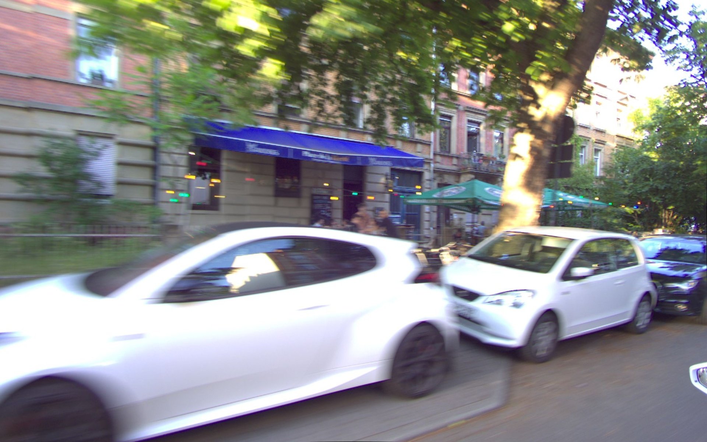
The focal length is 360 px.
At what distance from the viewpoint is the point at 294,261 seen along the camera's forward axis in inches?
116

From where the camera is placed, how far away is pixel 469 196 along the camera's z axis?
11741 mm

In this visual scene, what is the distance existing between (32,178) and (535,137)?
13.2 m

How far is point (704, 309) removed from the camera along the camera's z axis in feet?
20.3

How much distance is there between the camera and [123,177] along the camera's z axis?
469 inches

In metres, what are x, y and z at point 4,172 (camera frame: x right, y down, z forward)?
(-10.30, -1.45, 10.61)

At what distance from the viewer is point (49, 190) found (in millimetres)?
10768

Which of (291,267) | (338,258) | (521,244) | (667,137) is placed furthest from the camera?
(667,137)

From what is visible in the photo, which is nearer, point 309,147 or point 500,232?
point 500,232

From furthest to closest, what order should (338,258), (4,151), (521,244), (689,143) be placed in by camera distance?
1. (689,143)
2. (4,151)
3. (521,244)
4. (338,258)

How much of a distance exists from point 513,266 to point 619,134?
31551mm

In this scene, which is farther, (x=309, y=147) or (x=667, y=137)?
(x=667, y=137)

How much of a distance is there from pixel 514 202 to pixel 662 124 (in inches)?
511

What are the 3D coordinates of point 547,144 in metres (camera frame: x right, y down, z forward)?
(3.63, -1.45, 6.88)

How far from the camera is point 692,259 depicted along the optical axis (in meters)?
6.38

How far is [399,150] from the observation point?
16.0 m

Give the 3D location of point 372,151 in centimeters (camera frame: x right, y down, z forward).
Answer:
(63, -279, 1460)

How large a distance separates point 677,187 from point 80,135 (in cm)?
2436

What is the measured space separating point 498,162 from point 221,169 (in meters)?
15.8

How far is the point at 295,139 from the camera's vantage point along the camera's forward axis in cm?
1349

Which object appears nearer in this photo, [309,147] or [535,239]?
[535,239]

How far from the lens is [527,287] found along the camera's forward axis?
4167 mm

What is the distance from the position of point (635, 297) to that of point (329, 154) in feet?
32.3
